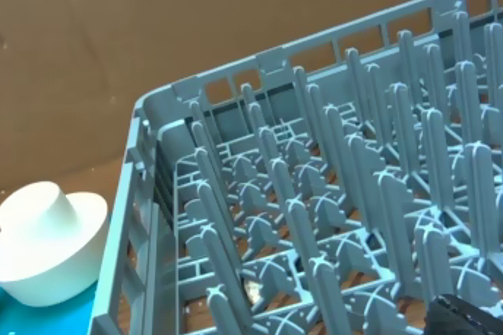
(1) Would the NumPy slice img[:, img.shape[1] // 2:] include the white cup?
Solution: No.
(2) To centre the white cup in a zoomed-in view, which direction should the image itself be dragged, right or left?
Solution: Right.
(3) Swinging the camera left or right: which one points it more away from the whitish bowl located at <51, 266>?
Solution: Right.
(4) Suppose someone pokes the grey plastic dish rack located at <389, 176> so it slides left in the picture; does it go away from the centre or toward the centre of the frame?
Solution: Toward the centre.
